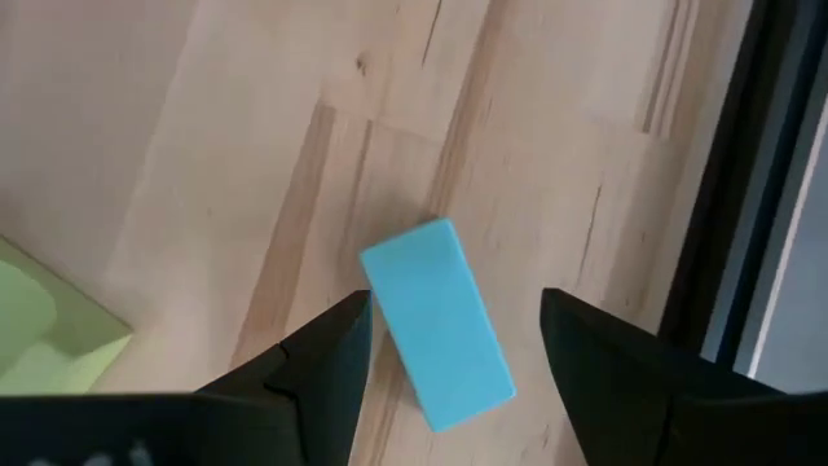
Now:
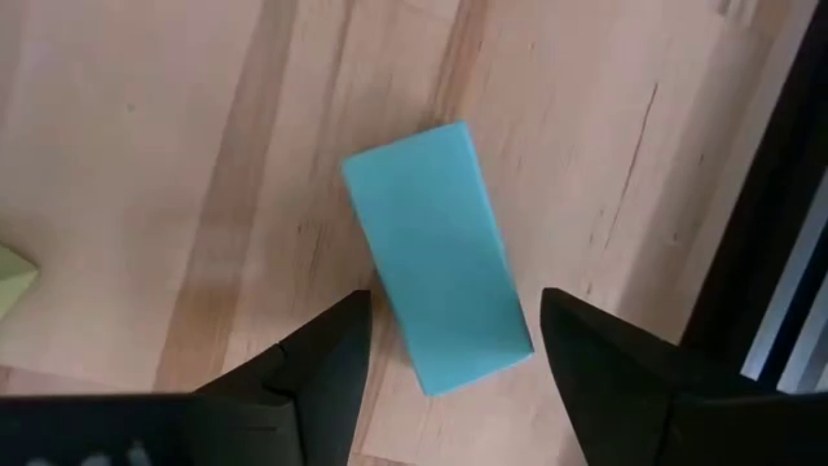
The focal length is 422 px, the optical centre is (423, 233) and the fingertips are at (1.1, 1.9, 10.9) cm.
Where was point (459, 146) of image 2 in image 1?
[448, 239]
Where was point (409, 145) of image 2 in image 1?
[410, 239]
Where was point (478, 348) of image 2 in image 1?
[469, 390]
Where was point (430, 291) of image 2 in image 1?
[430, 347]
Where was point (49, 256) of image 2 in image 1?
[141, 320]
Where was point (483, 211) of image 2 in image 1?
[467, 285]
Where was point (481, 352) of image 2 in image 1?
[473, 393]
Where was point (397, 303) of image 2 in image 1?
[404, 354]
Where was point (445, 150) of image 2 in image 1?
[437, 242]
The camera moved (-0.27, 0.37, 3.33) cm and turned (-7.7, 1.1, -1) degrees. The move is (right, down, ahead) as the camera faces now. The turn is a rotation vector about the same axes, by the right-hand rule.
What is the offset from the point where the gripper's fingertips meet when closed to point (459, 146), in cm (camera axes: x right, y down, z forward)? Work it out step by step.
In image 1: (448, 239)
Lens distortion: small
Corrected for the turn = (448, 239) rotated by (7.7, -1.1, 1) degrees = (440, 182)
Parallax in y = 182 − 146 = 36 px
Pixels from centre = 182 − 233 = -51 px
Depth = (focal length × move down − pixels from centre × move ahead) ÷ parallax = (422 × 0.37 − (-51) × 3.33) ÷ 36 = (156.14 − (-169.83)) ÷ 36 = 325.97 ÷ 36 = 9.1 cm
Right of the camera = (x − centre x) × depth ÷ focal length = (459 − 423) × 9.1 ÷ 422 = 0.8 cm
Down from the camera = (y − centre y) × depth ÷ focal length = (146 − 233) × 9.1 ÷ 422 = -1.9 cm
Offset = (right, down, depth) − fingertips = (0.8, -1.9, 9.1) − (1.1, 1.9, 10.9) = (-0.3, -3.8, -1.8) cm
If I closed now, would that point be between the fingertips? no
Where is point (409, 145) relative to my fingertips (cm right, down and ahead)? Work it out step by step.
In image 1: (410, 239)
Lens distortion: small
Corrected for the turn = (410, 239) rotated by (7.7, -1.1, 1) degrees = (402, 182)
Parallax in y = 182 − 145 = 37 px
Pixels from centre = 182 − 233 = -51 px
Depth = (focal length × move down − pixels from centre × move ahead) ÷ parallax = (422 × 0.37 − (-51) × 3.33) ÷ 37 = (156.14 − (-169.83)) ÷ 37 = 325.97 ÷ 37 = 8.8 cm
Right of the camera = (x − centre x) × depth ÷ focal length = (409 − 423) × 8.8 ÷ 422 = -0.3 cm
Down from the camera = (y − centre y) × depth ÷ focal length = (145 − 233) × 8.8 ÷ 422 = -1.8 cm
Offset = (right, down, depth) − fingertips = (-0.3, -1.8, 8.8) − (1.1, 1.9, 10.9) = (-1.4, -3.7, -2.1) cm
If I closed now, would that point be between the fingertips? no
